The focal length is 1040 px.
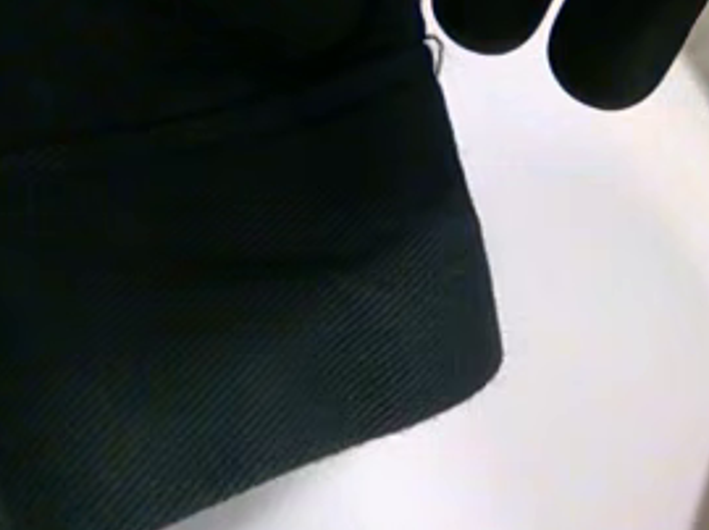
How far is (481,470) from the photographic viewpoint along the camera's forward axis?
0.285 metres

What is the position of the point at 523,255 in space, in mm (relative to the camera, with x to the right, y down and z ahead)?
(58, -3, 350)

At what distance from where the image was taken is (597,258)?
0.389m

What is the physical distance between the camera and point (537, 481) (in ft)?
0.982

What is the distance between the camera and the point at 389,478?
0.260 meters

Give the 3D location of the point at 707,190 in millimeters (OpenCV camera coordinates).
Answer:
(182, -38, 518)

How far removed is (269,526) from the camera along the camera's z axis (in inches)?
9.07

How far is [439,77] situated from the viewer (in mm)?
366

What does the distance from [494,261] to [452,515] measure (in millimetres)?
93

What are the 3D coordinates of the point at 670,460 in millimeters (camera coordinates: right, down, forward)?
(109, 67, 357)

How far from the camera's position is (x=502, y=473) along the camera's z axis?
291 millimetres

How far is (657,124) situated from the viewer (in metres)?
0.506

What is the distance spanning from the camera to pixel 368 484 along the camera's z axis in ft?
0.836
